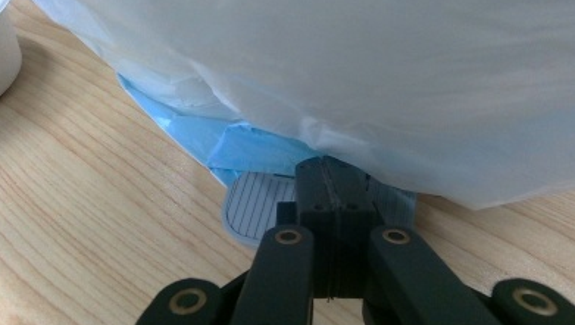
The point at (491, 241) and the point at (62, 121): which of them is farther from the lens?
The point at (62, 121) sits farther back.
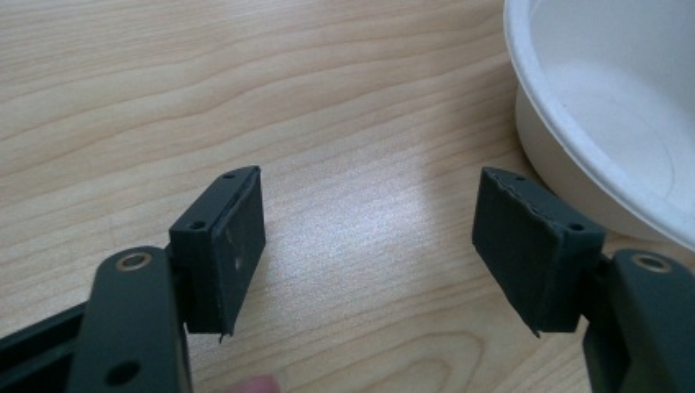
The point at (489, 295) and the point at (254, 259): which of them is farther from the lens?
The point at (489, 295) sits farther back.
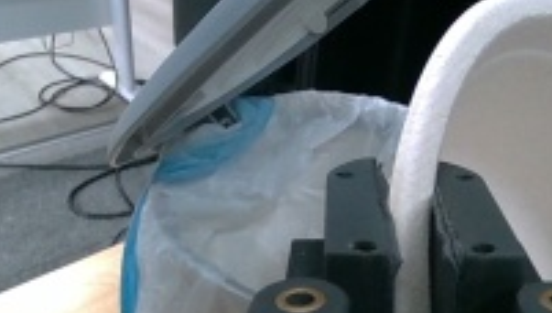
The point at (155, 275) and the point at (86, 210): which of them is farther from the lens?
The point at (86, 210) sits farther back.
